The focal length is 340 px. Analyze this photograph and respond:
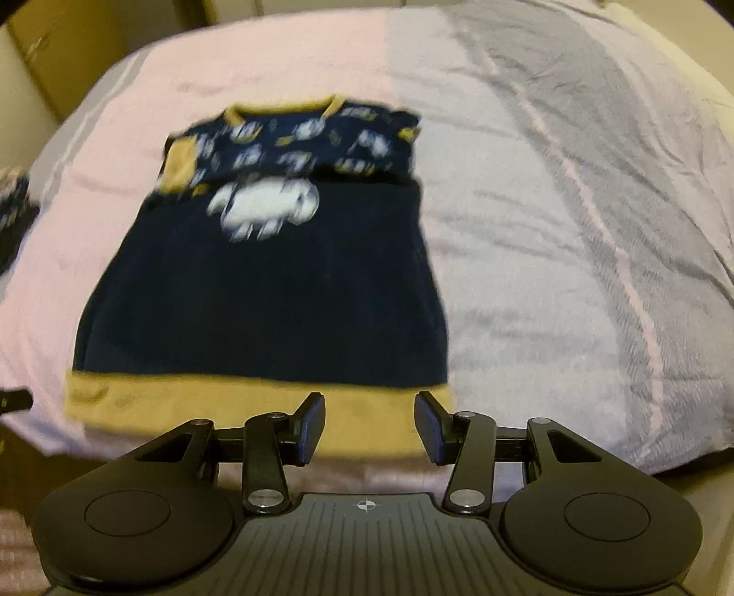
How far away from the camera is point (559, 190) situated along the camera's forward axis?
17.13 inches

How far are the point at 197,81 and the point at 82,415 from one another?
82.3cm

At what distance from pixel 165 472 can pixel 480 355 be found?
33.6 cm

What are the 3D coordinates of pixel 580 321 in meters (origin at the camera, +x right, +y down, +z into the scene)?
(0.274, 0.004, 0.351)

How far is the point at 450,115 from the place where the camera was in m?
0.517

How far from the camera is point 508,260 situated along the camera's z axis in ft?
1.282

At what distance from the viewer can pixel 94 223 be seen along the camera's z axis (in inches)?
19.60

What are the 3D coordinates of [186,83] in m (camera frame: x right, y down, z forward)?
(-0.446, -0.623, 0.666)

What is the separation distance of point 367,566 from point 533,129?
26.82 inches

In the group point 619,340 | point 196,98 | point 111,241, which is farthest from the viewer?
point 196,98

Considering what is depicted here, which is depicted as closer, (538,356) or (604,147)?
(538,356)

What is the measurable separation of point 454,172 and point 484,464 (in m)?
0.474

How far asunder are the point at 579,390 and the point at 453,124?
1.526 ft

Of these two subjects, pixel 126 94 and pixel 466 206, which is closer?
pixel 466 206

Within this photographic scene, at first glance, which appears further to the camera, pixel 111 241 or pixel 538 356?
pixel 111 241

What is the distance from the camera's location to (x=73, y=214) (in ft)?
1.721

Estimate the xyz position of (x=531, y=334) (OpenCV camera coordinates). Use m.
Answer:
(0.199, 0.018, 0.350)

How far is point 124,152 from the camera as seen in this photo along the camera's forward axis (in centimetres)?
58.1

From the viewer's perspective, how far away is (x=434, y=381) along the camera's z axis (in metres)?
0.323

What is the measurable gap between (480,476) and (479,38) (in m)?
1.040

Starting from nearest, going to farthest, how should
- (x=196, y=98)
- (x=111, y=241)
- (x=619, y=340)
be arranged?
1. (x=619, y=340)
2. (x=111, y=241)
3. (x=196, y=98)

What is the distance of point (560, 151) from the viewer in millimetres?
471

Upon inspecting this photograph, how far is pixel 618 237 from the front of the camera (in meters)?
0.400
